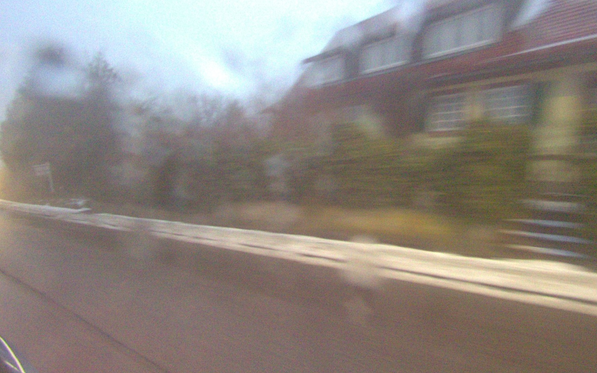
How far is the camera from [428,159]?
21.3 ft

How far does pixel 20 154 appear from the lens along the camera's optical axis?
77.8ft

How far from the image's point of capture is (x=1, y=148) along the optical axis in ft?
81.2

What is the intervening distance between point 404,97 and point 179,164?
7.19m

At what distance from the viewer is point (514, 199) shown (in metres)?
6.02

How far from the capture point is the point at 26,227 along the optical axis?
1248cm

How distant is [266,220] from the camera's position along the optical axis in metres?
9.31

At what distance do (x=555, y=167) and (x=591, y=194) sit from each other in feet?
2.16

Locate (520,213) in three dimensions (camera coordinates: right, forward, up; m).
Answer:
(3.76, 6.13, -0.44)

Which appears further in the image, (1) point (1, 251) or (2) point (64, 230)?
(2) point (64, 230)

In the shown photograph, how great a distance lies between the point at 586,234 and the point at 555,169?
1.43 meters

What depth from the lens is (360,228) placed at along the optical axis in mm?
7511

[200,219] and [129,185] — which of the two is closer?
[200,219]

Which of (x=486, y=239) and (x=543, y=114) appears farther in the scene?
(x=543, y=114)

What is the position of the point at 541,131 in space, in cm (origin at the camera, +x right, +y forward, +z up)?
(423, 625, 94)

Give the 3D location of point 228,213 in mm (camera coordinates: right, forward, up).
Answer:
(-1981, 10284, -727)

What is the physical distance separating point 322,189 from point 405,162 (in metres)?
1.99

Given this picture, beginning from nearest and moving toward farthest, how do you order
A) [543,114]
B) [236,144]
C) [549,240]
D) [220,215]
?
1. [549,240]
2. [543,114]
3. [236,144]
4. [220,215]

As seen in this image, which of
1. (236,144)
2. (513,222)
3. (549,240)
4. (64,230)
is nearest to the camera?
(549,240)

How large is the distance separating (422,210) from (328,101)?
4173 mm

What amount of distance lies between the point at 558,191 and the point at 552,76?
2932 mm

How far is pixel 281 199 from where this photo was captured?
899 centimetres

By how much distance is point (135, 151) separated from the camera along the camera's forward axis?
1330 centimetres
